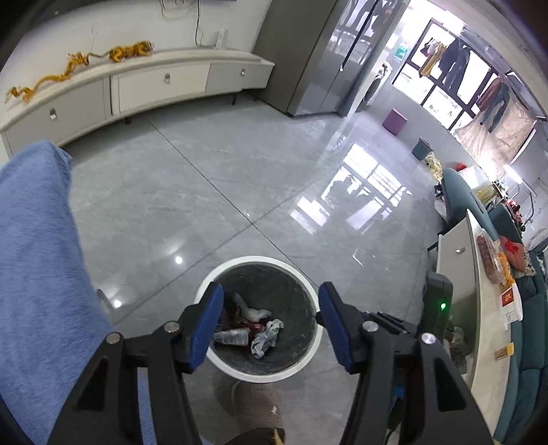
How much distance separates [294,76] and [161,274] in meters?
1.520

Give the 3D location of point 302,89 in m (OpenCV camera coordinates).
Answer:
(0.227, -1.035, 1.279)

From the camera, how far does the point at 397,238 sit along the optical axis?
108.2 centimetres

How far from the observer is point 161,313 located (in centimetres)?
51.4

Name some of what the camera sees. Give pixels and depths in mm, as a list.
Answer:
- small green light (443, 305): 132 mm

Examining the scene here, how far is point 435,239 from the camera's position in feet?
4.275

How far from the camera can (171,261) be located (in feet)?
2.014

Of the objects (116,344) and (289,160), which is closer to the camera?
(116,344)

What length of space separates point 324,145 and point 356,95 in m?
1.091

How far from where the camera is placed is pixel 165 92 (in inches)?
34.05

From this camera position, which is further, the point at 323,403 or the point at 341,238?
the point at 341,238

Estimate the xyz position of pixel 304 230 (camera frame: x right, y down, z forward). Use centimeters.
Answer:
(13.7, 0.0, 87.0)

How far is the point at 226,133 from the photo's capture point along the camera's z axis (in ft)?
3.630

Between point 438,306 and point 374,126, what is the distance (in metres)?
3.043

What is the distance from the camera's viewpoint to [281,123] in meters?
1.395

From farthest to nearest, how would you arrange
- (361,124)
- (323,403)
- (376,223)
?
(361,124) > (376,223) > (323,403)

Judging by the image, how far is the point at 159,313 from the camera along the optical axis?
0.512 meters

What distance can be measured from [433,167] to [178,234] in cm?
333.2
